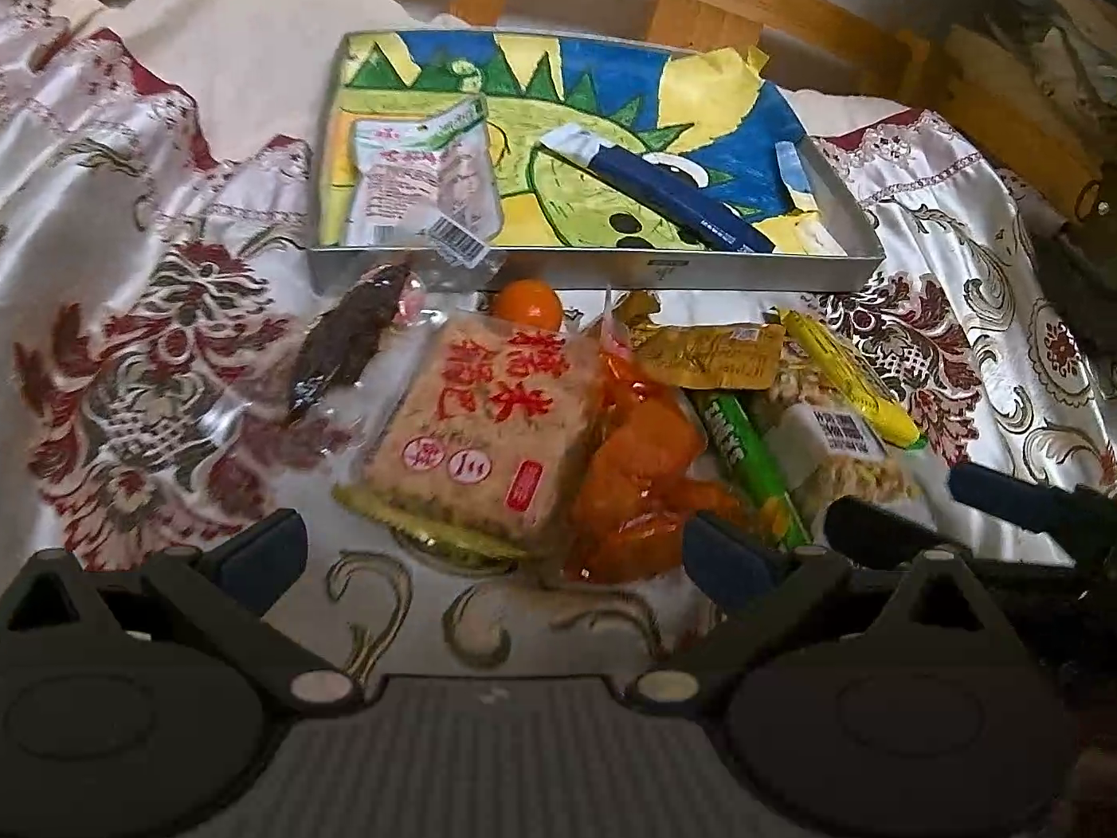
Between the orange ball and the dark dried snack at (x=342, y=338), which would max() with key set to pixel x return, the orange ball or the dark dried snack?
A. the dark dried snack B. the orange ball
B
If the arm picks up objects in order from the right of the image to the left, which does it grab first, the orange ball or the dark dried snack?
A. the orange ball B. the dark dried snack
A
